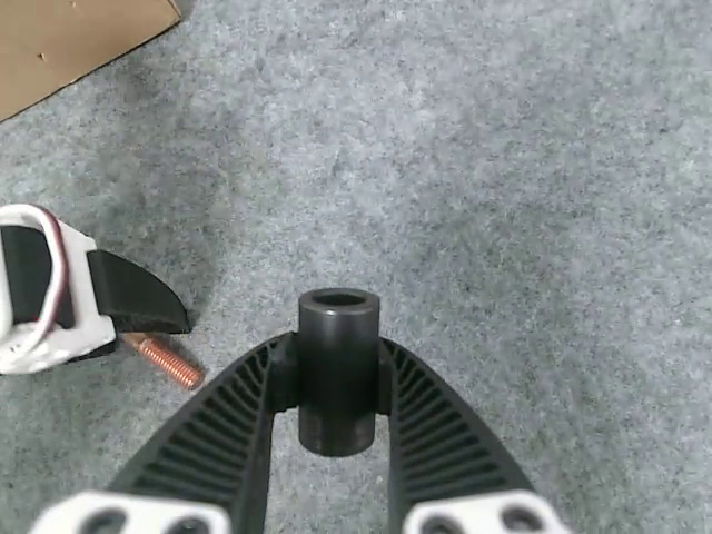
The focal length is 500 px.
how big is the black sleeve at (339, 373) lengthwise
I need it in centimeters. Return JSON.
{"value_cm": 4.1}
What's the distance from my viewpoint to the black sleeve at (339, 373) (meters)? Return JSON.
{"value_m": 0.117}
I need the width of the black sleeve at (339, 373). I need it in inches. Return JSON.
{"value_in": 0.8}
